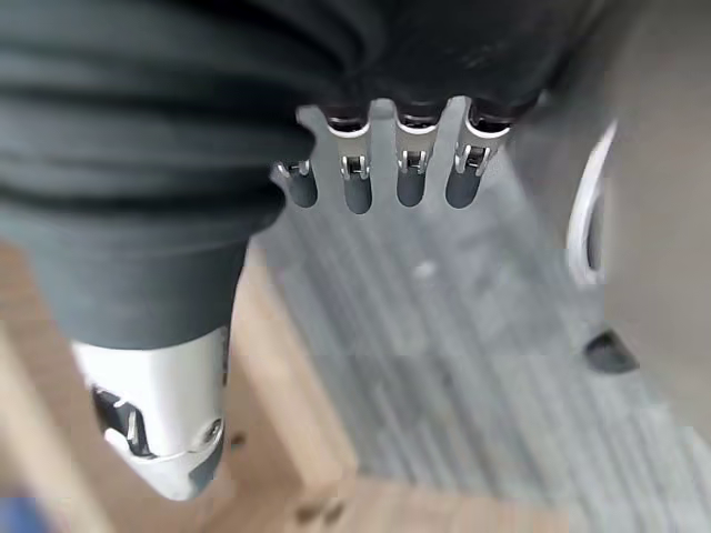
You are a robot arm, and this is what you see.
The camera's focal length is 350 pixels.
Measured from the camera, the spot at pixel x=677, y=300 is four inches away.
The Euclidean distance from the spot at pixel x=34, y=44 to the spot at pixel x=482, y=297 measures twenty-five inches.
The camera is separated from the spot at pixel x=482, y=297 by twenty-three inches.
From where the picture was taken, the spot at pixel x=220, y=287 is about three inches away.
